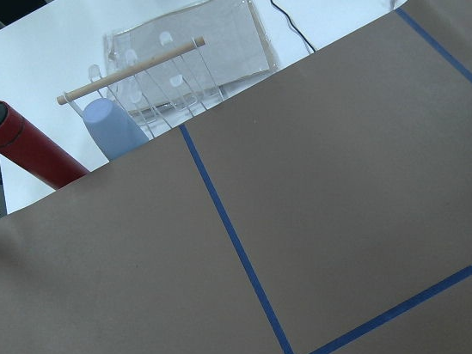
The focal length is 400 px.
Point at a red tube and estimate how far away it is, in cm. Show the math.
Location: (13, 137)
Opposite edges: (17, 163), (42, 132)
Size in the image = sqrt((42 - 17)^2 + (163 - 132)^2) = 40 px
Physical size: about 6.2 cm
Depth = focal length * physical size / size in the image = 400 * 6.2 / 40 = 62.0 cm
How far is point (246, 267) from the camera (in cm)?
52.0
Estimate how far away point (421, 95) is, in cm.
57.4
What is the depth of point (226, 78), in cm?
79.8
